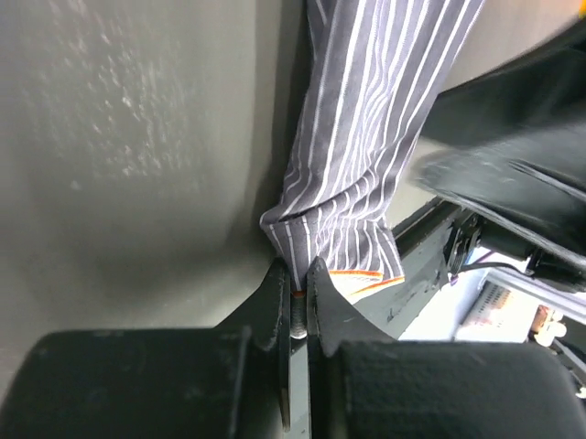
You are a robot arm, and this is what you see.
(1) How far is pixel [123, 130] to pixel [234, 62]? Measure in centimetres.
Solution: Best guess: 3.8 centimetres.
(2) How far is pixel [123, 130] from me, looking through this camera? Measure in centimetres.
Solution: About 8.6 centimetres.
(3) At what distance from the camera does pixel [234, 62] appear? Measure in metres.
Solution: That's 0.103 metres.
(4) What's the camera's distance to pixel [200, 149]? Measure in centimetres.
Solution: Around 10.6 centimetres.
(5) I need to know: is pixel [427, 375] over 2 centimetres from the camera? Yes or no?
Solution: Yes.
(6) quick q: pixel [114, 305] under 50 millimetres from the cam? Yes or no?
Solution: No.
